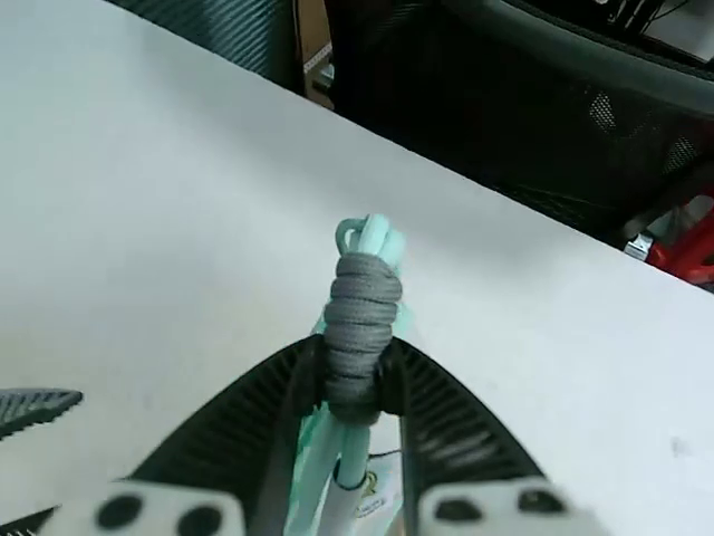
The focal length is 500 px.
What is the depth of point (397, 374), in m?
0.120
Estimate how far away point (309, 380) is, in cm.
11.8
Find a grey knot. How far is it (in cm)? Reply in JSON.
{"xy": [365, 293], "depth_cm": 13.3}
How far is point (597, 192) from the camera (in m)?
0.549
